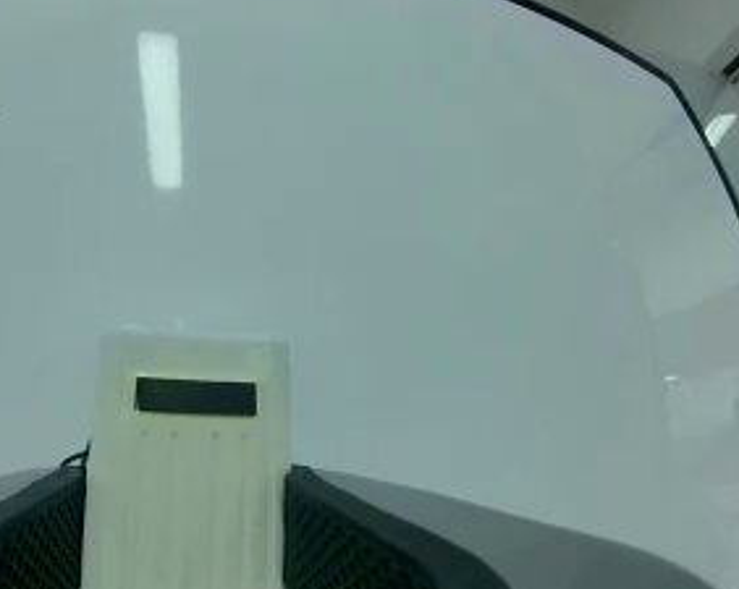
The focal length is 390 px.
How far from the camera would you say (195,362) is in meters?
0.09

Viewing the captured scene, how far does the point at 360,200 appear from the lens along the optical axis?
0.563ft

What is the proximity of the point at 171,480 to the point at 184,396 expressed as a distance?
0.069ft

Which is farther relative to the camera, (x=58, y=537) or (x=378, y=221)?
(x=378, y=221)

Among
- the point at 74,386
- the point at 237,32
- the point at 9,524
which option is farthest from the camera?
the point at 237,32

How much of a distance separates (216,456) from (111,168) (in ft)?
0.39

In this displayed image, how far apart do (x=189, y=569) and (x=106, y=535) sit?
0.072ft

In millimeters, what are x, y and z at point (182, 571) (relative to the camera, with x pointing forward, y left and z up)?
(76, 38, -67)

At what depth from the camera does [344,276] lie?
15.5 cm

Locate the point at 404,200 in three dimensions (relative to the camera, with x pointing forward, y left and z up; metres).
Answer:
(0.182, -0.017, 0.041)

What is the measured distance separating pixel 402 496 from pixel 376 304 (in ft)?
0.23

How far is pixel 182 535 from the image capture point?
0.08 m

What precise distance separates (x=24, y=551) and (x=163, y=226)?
4.48 inches

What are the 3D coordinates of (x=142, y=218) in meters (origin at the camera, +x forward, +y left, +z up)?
(0.127, 0.081, 0.029)

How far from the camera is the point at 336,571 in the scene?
0.246 feet

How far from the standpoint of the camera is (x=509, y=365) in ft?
0.57

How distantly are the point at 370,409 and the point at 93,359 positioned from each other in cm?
9.6

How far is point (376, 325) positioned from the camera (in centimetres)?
15.3

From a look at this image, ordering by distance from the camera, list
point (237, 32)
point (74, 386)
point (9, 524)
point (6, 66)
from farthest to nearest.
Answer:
1. point (237, 32)
2. point (6, 66)
3. point (74, 386)
4. point (9, 524)

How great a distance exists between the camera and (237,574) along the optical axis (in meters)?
0.08

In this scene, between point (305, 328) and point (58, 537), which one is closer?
point (58, 537)

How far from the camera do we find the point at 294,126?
0.568 feet

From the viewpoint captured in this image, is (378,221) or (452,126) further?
(452,126)
